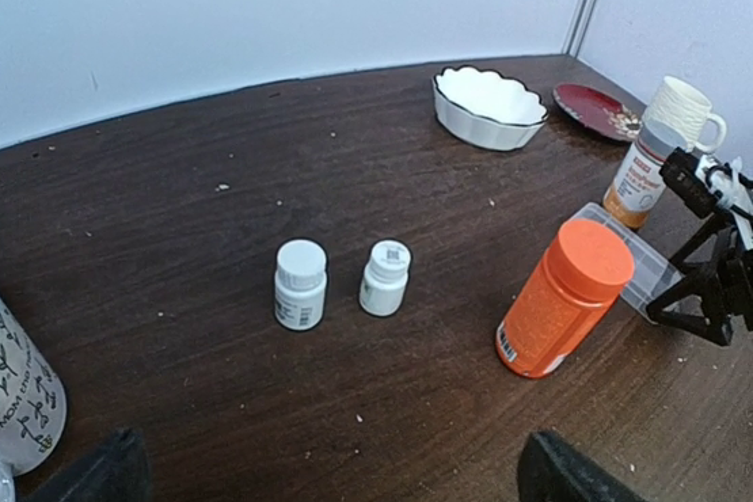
In the wrist camera image, does the pills need to be moved right or left to be at the orange-capped bottle?

right

To place the orange-capped bottle at the pills, would a person move it down or up in the picture?

up

quick depth q: does the orange-capped bottle need to go farther from the cam or closer to the cam to get to the pills?

farther

